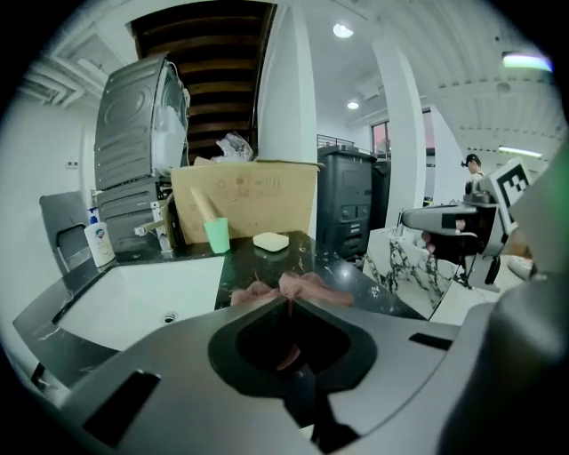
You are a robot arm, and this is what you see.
From where the camera is, is the surface at <270, 112> the more distant one compared to the surface at <349, 206>? (Y/N)
Y.

Tell me if the surface at <355, 130> is beyond 10 m from the camera. (Y/N)
N.

Which one is closer to the lens, the surface at <254, 193> or the surface at <356, 295>, in this image? Tell me briefly.
the surface at <356, 295>

